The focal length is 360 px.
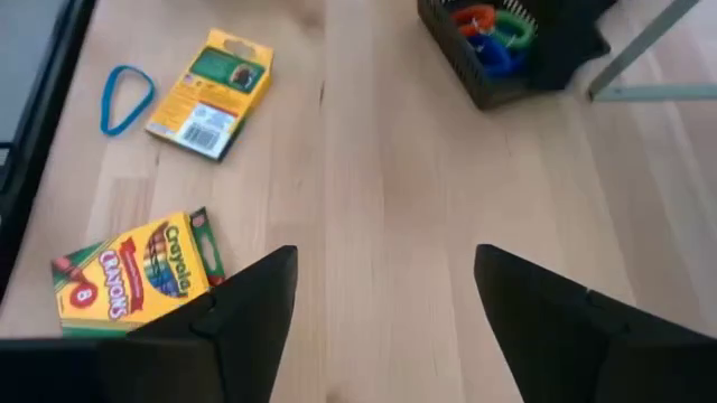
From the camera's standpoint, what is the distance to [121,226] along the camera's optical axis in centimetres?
28.3

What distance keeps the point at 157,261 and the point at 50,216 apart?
10.4 centimetres

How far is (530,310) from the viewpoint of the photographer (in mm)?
79

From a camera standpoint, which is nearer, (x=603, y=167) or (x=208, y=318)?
(x=208, y=318)

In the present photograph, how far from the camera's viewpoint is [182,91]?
1.039ft

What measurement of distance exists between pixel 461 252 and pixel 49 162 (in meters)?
0.346

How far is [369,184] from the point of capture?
302 mm

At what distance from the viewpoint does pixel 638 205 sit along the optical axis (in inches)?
11.87

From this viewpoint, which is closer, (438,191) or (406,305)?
(406,305)

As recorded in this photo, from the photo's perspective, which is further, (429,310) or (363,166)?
(363,166)

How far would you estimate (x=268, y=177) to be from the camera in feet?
0.989

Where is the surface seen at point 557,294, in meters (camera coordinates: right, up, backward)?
(0.040, -0.019, -0.072)

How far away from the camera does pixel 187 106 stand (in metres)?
0.311

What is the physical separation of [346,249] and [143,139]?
0.200 m

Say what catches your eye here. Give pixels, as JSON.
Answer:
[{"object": "mesh tray", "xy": [491, 49]}]

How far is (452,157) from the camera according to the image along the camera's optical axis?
1.028 feet

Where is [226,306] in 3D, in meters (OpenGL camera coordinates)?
(-0.024, -0.020, -0.069)

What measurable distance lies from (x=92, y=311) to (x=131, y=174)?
111mm
